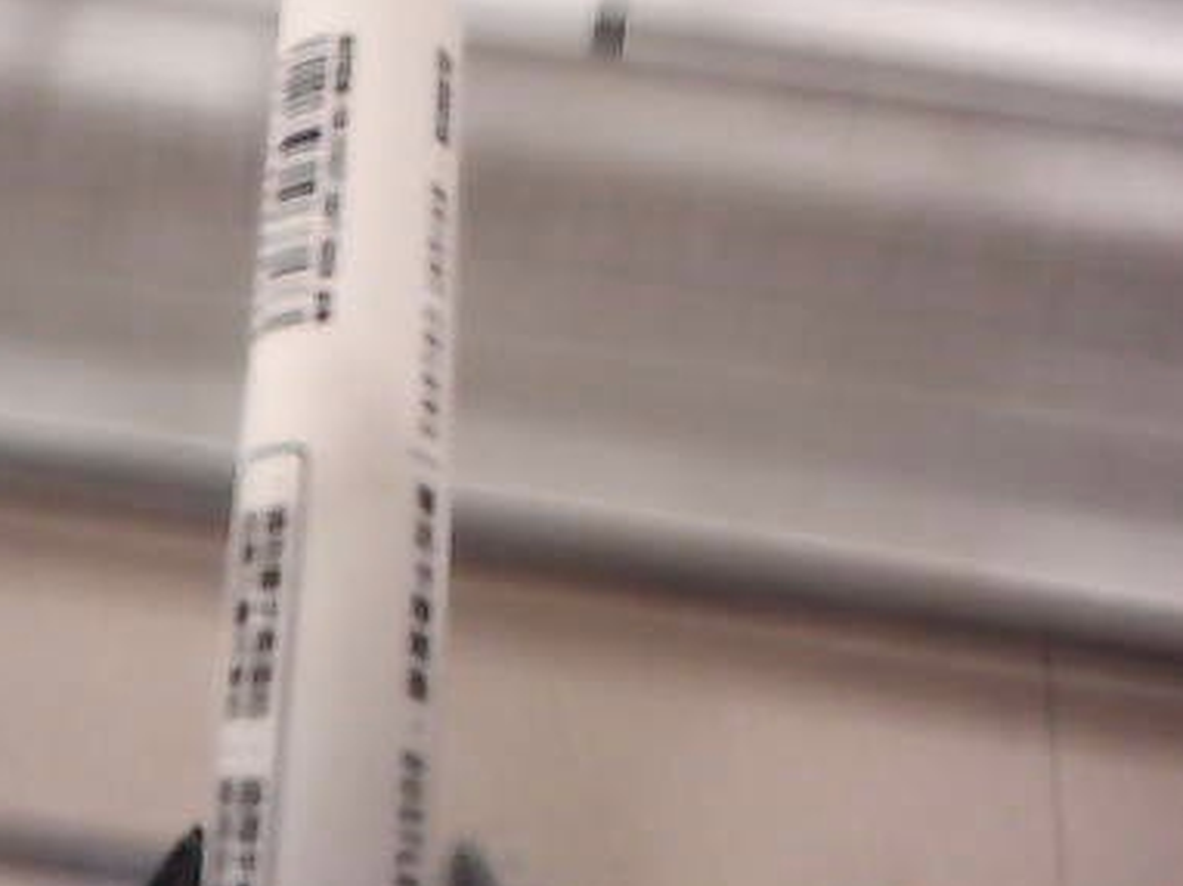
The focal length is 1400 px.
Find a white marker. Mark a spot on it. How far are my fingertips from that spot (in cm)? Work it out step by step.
Where the fingertips would meet: at (316, 878), depth ≈ 9.6 cm
White marker: at (342, 432), depth ≈ 9.1 cm
Ahead = object depth − fingertip depth = 9.1 − 9.6 = -0.5 cm
Right of the fingertips ≈ 0.2 cm
Down from the fingertips ≈ -3.1 cm
Total distance = √(ahead² + right² + down²) = √((-0.5)² + 0.2² + (-3.1)²) = 3.1 cm
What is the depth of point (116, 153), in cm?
18.9
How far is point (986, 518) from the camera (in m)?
0.167
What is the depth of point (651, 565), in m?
0.170
